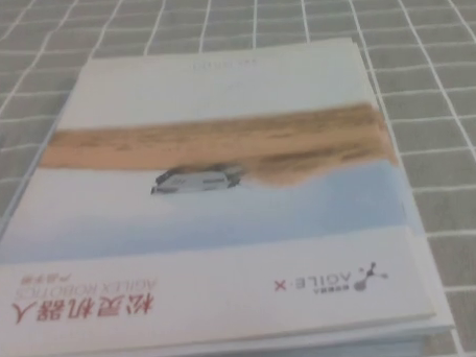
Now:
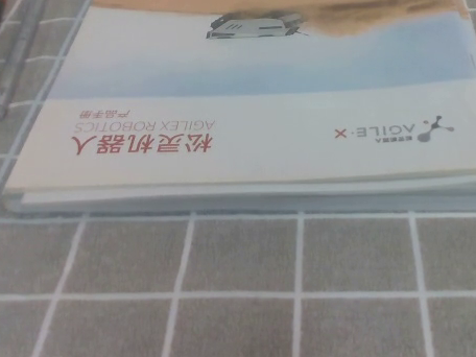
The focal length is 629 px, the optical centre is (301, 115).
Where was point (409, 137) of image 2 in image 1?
[346, 286]
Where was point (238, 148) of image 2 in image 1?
[179, 307]
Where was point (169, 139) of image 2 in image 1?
[110, 301]
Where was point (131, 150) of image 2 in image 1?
[71, 316]
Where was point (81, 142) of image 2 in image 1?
[22, 309]
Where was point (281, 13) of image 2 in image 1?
[223, 165]
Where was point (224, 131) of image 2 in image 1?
[166, 289]
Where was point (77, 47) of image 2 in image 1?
[22, 209]
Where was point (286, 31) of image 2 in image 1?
[228, 184]
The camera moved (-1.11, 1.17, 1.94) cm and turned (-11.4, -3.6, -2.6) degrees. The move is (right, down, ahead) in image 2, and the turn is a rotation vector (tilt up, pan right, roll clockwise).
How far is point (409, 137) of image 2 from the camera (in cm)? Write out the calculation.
Same point in image 1: (346, 286)
Lens distortion: small
Corrected for the turn = (346, 286) rotated by (11.4, 3.6, 2.6) degrees = (379, 160)
Shift in x = 379 − 409 = -30 px
Pixels from centre = 379 − 301 = 78 px
Depth = (focal length × move right − pixels from centre × move ahead) / shift = (629 × (-1.11) − 78 × 1.94) / (-30) = (-698.19 − 151.32) / (-30) = -849.51 / (-30) = 28.3 cm
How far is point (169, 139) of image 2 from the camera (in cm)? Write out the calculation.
Same point in image 1: (110, 301)
Lens distortion: small
Corrected for the turn = (110, 301) rotated by (11.4, 3.6, 2.6) degrees = (153, 161)
Shift in y = 161 − 139 = 22 px
Pixels from centre = 161 − 115 = 46 px
Depth = (focal length × move down − pixels from centre × move ahead) / shift = (629 × 1.17 − 46 × 1.94) / 22 = (735.93 − 89.24) / 22 = 646.69 / 22 = 29.4 cm
